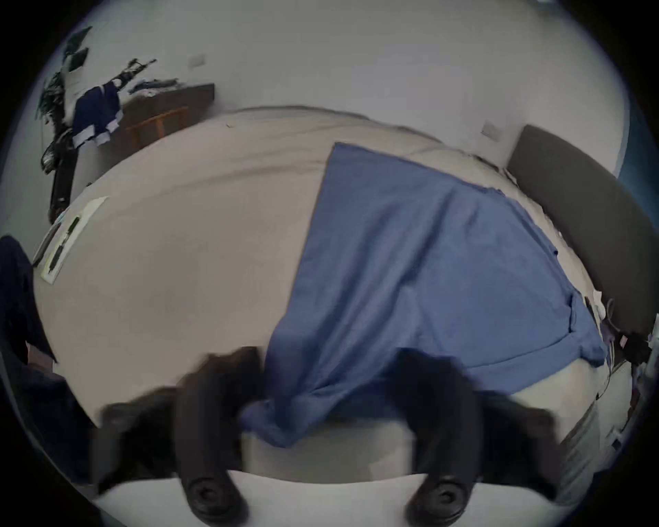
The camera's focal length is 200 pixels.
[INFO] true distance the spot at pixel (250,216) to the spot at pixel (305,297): 119 millimetres
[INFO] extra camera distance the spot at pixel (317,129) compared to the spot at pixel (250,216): 330 millimetres
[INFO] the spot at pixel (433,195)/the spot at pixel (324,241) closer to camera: the spot at pixel (324,241)
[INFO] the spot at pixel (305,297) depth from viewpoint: 147 millimetres
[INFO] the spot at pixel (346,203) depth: 240 millimetres
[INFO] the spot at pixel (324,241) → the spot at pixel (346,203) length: 78 millimetres
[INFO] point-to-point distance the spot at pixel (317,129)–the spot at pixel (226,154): 342 millimetres
